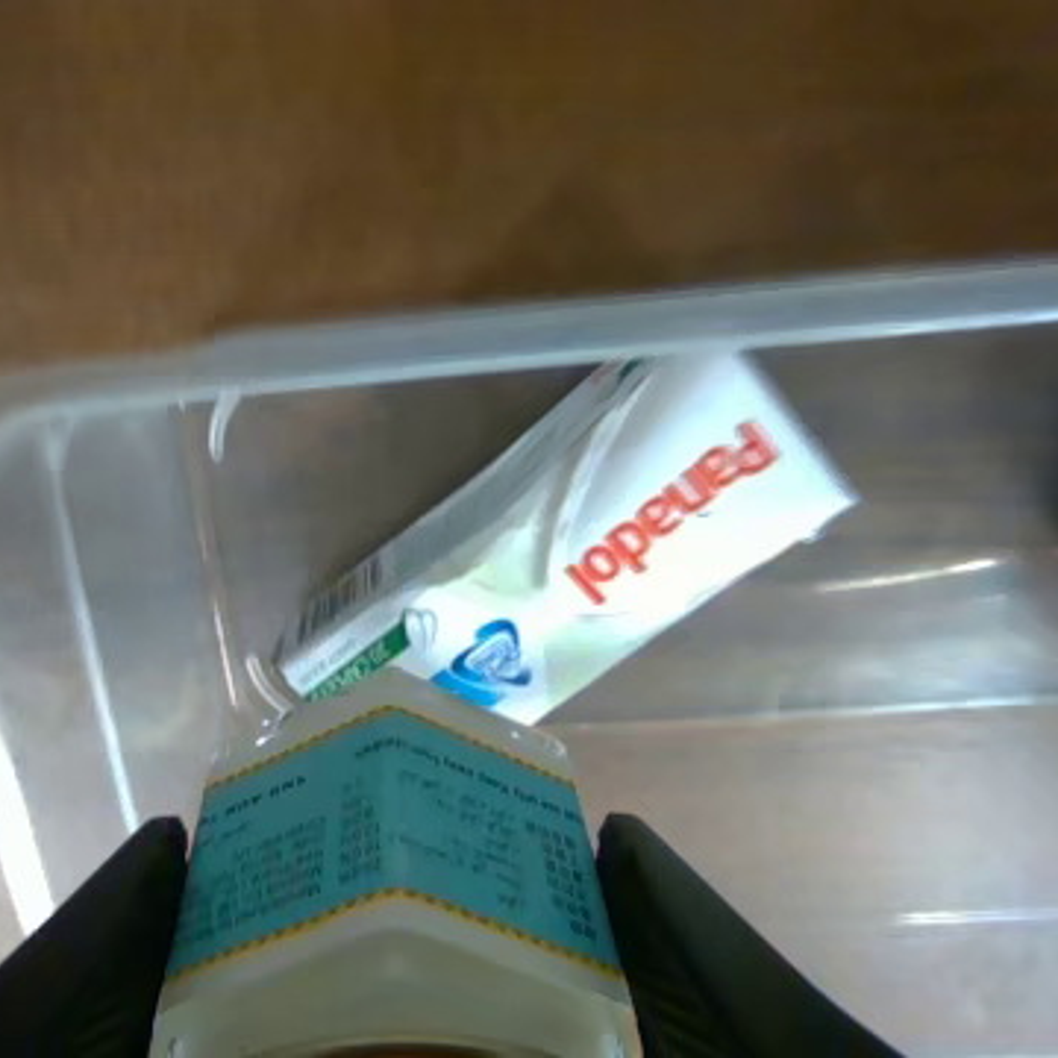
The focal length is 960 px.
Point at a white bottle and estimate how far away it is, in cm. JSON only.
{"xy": [392, 909], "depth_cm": 7.1}
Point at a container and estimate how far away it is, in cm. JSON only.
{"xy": [1012, 847], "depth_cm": 26.2}
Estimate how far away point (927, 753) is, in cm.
25.4
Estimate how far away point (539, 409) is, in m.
0.230
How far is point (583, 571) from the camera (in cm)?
20.3
